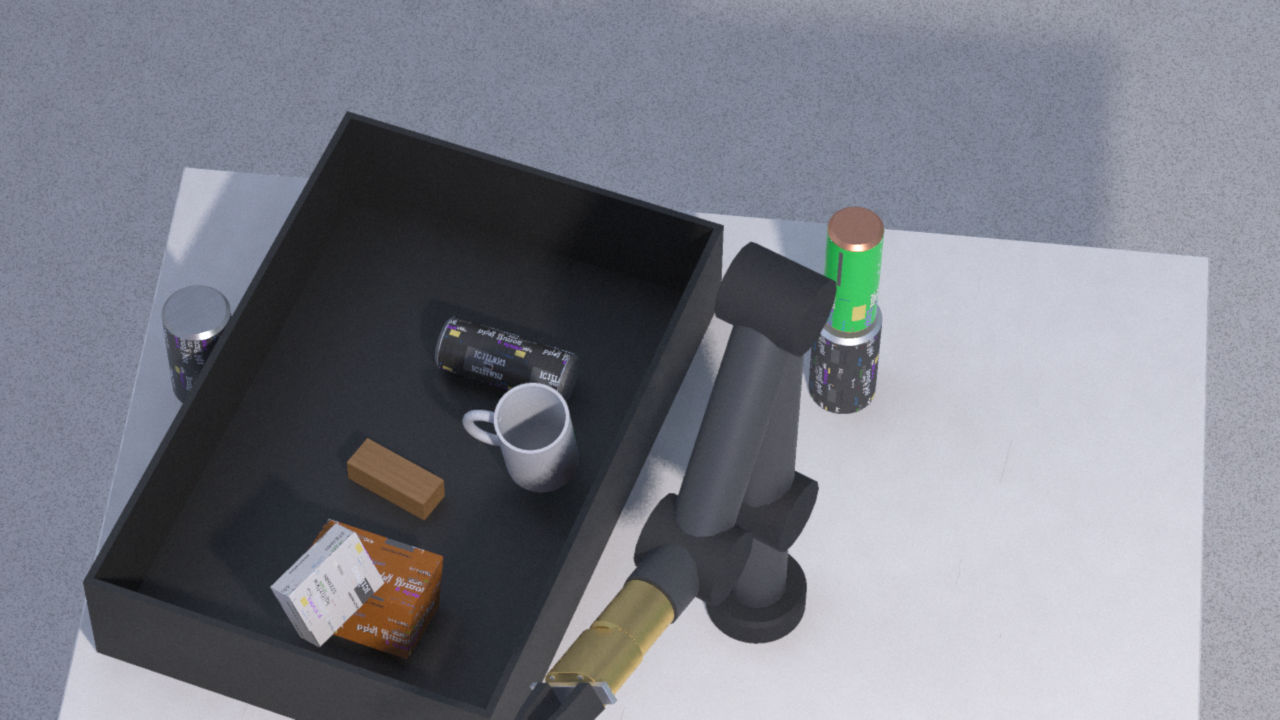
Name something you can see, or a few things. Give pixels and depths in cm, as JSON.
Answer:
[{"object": "box", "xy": [327, 584], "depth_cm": 347.5}, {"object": "block", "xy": [395, 479], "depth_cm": 366.6}]

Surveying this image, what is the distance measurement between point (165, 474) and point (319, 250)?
0.354 meters

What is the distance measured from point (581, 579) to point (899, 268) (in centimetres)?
50.8

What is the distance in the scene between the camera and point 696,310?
373.4 cm

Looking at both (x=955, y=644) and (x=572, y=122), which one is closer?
(x=955, y=644)

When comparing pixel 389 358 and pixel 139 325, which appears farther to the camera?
pixel 139 325

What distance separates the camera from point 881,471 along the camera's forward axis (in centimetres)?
371.2

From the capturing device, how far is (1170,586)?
3.636 metres

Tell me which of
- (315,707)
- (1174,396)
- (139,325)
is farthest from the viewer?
(139,325)

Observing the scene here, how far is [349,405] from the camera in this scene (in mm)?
3750

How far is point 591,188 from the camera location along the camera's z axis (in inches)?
148.19

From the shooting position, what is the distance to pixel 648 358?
3787 mm

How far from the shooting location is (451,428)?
3735 mm

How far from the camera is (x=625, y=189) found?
16.067 feet

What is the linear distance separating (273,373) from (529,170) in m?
0.321

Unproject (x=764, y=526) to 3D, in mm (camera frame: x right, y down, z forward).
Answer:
(112, 149, 3445)

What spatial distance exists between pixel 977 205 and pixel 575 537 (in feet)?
4.905

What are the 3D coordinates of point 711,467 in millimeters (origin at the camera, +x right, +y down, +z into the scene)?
(61, 92, 3277)
